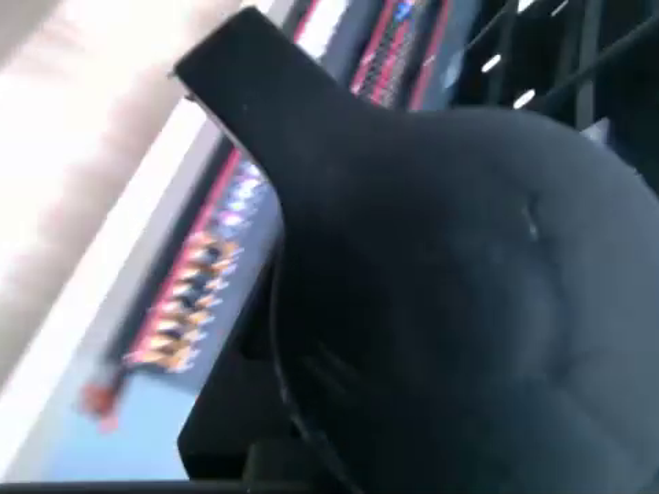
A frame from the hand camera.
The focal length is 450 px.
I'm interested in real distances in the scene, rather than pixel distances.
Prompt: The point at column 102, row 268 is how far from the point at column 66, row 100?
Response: 32.4 cm

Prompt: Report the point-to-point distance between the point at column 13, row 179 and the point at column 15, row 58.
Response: 17.0 cm

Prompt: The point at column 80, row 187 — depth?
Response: 56.7 cm

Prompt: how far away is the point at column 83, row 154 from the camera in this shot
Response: 58.0 cm

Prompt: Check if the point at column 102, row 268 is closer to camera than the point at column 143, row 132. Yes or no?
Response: yes

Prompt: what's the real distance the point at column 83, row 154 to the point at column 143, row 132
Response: 8.1 cm

